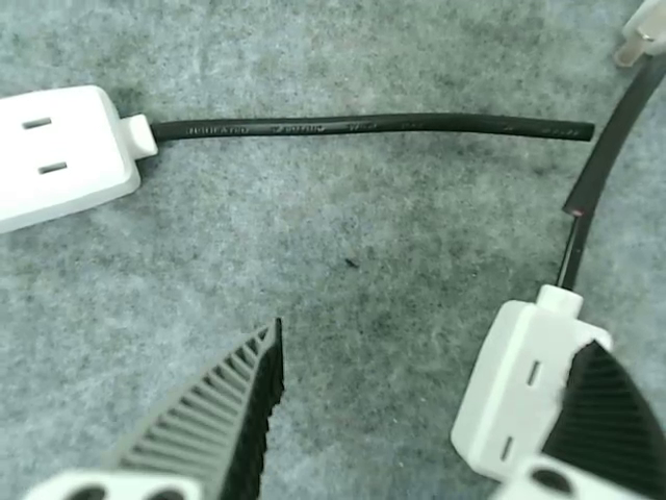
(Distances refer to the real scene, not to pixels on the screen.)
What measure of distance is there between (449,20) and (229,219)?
9.5 centimetres

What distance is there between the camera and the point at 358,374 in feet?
0.480

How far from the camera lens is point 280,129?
0.478 feet

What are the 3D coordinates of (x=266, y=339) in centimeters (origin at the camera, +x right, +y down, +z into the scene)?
(-1.5, 2.0, 10.7)

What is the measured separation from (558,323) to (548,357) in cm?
1.0

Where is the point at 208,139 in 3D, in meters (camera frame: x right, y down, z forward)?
(-0.038, -0.034, 0.145)

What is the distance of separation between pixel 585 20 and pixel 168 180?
0.146 m

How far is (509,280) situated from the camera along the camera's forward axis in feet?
0.498

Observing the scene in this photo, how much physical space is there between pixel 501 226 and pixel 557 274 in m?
0.024

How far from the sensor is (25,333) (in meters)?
0.139

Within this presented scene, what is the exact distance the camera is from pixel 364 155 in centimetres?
14.9

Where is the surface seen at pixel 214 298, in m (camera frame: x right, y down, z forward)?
(-0.035, 0.015, 0.144)

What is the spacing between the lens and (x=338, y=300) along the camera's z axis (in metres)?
0.147

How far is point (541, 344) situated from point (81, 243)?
0.136 meters

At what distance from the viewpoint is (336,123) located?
0.147 metres

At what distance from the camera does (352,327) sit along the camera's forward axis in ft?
0.481

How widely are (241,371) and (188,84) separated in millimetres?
93

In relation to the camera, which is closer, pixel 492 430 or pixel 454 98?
pixel 492 430

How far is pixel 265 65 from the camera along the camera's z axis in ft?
0.483

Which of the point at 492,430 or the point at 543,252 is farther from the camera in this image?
the point at 543,252

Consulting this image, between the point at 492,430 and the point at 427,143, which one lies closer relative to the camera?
the point at 492,430
